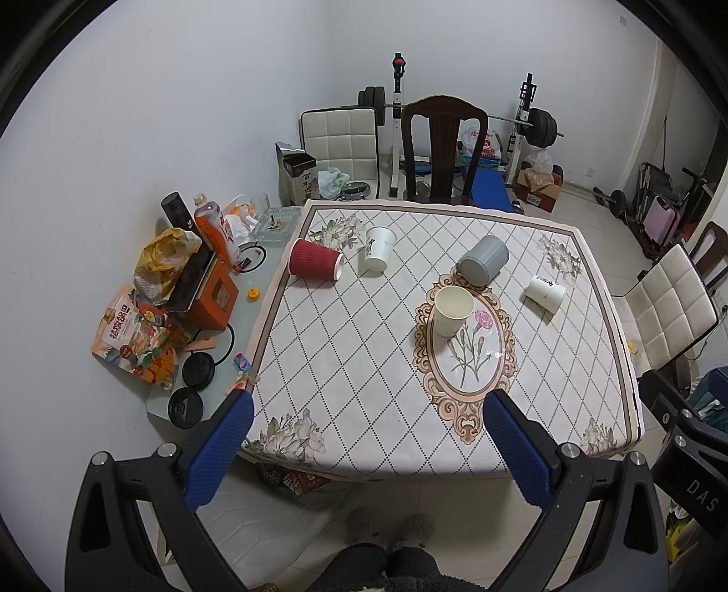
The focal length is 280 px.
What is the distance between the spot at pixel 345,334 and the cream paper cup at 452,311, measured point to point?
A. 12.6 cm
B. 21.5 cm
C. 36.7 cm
B
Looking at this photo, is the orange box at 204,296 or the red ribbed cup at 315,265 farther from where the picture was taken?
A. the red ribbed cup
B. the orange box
A
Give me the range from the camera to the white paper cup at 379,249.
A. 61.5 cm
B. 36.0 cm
A
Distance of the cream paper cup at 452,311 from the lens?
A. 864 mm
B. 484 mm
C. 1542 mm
B
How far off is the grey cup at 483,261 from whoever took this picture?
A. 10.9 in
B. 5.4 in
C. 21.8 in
C
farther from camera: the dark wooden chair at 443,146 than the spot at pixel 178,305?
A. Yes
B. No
A
